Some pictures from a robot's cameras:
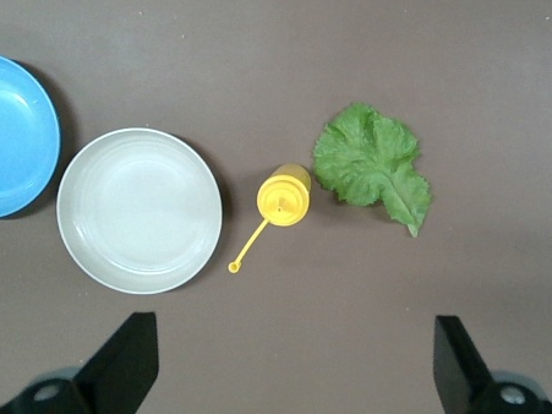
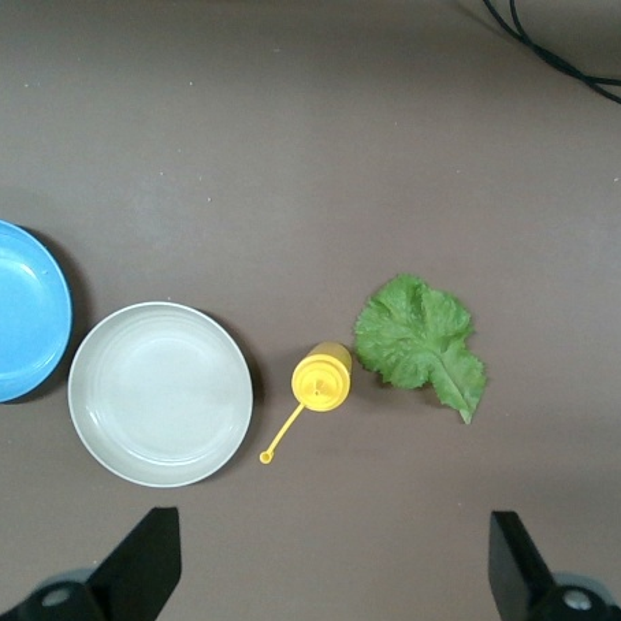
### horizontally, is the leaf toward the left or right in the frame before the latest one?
Right

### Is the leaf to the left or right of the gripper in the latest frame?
Right

